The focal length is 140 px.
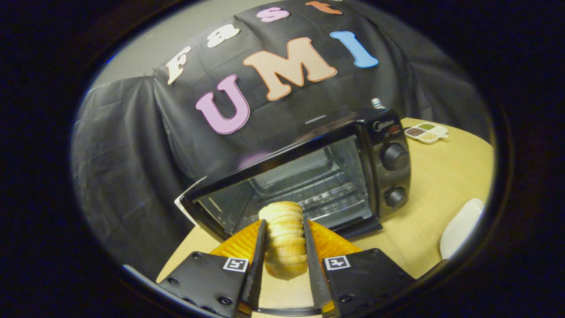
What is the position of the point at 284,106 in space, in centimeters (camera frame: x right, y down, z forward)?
(-0.8, -30.0, 59.9)

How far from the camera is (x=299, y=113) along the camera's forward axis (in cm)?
60.9

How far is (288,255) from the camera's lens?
0.317 feet

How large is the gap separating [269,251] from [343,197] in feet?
0.727

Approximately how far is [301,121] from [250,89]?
0.295 metres

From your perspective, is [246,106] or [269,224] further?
[246,106]

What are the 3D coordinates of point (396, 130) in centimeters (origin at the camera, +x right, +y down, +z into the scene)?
(13.7, -4.8, 13.7)

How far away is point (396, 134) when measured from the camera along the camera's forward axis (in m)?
0.138

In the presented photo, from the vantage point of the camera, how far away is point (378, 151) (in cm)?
14.7

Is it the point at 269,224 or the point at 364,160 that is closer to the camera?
the point at 269,224

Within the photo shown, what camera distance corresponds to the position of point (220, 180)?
0.175 metres

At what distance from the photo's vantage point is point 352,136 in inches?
5.97

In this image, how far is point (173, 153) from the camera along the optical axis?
713 mm

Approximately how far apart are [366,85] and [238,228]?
0.789m

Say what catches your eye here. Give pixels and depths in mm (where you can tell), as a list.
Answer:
- white plate [461,227]
- toaster oven [309,172]: 412 mm
- tabletop [441,185]

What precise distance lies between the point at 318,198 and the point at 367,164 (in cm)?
18.2

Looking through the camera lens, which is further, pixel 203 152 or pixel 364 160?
pixel 203 152

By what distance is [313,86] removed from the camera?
0.543 meters
